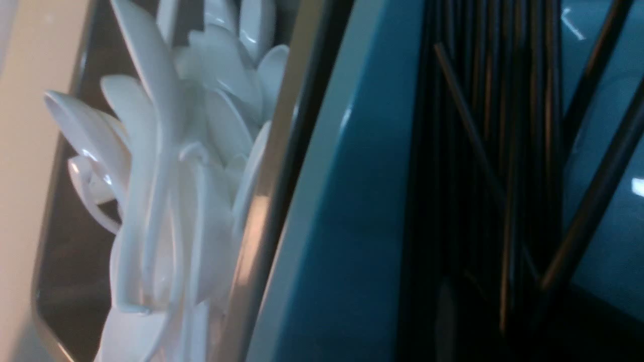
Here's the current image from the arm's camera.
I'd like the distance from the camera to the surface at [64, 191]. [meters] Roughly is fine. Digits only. 0.34
